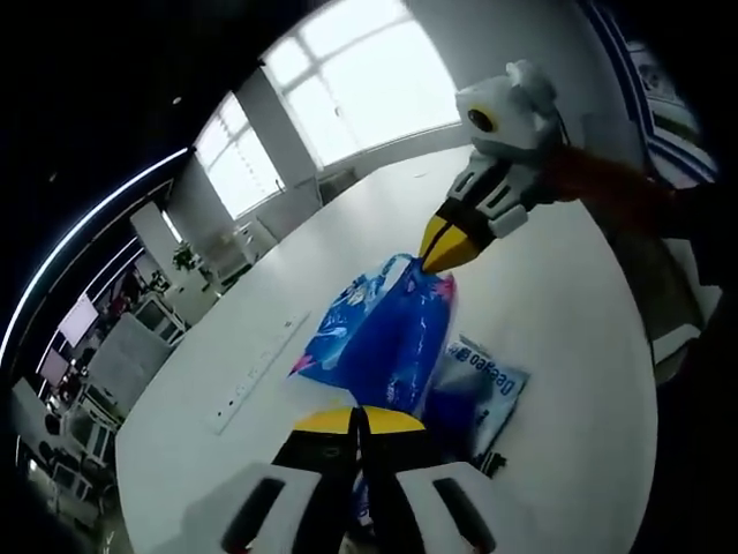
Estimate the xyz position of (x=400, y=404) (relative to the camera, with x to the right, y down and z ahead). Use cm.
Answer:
(2.0, 6.4, 13.0)

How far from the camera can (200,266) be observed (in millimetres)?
2446

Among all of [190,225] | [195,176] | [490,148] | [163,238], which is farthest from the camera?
[190,225]

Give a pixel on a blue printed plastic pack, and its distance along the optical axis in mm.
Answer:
[375,329], 158 mm

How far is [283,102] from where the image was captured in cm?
202.1

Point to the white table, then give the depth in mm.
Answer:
[554,289], 267 mm

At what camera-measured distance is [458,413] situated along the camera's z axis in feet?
0.669

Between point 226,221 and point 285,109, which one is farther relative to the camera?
point 226,221

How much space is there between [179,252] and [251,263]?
58.27 inches

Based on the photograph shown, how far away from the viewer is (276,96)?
196.8 centimetres

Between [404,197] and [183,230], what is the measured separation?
5.862m

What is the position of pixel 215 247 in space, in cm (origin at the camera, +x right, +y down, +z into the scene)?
(-167.0, -50.5, 231.1)

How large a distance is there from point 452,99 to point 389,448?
2.334 metres

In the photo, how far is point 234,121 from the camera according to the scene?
7.940ft

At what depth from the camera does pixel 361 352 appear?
0.144 m

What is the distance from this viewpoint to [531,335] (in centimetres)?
24.0

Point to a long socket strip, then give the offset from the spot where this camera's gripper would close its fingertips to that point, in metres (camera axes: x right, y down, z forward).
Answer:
(260, 372), offset (-0.192, 0.095, 0.281)

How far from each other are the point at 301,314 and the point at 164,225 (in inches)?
219.89

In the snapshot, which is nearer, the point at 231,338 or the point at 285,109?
the point at 231,338

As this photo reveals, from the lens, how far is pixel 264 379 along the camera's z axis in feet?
1.264
